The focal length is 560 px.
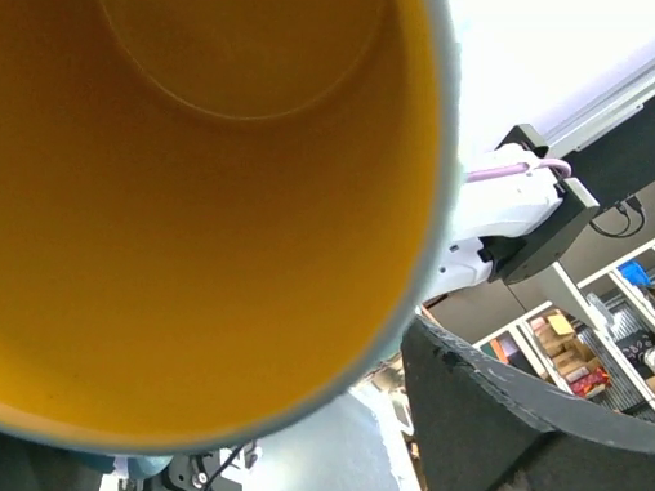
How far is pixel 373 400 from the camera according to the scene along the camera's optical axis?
1.029 m

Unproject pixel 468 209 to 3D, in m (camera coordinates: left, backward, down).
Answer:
(-0.102, -0.419, -0.026)

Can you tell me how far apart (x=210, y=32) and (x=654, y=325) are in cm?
407.5

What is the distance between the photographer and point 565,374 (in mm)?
3807

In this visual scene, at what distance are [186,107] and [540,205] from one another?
1.212 feet

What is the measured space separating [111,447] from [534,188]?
433mm

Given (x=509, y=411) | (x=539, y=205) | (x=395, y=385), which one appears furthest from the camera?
(x=395, y=385)

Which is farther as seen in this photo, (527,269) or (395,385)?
(395,385)

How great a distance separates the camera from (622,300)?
3922mm

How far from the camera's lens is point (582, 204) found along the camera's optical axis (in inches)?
17.77

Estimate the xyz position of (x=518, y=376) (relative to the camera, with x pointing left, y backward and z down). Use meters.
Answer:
(-0.033, -0.101, 0.023)

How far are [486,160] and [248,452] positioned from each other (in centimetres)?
39.7

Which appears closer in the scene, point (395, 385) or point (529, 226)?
point (529, 226)

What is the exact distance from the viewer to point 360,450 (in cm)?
85.0

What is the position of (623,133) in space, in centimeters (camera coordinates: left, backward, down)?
(-47.2, -94.3, -18.0)

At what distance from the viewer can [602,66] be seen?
0.788m

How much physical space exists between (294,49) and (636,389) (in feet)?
12.905

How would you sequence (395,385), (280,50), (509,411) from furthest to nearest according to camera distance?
1. (395,385)
2. (280,50)
3. (509,411)

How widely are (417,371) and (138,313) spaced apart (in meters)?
0.072

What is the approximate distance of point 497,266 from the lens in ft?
1.643

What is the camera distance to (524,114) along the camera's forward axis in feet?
2.661

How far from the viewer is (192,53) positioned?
0.449ft

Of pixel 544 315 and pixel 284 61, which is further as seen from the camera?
pixel 544 315
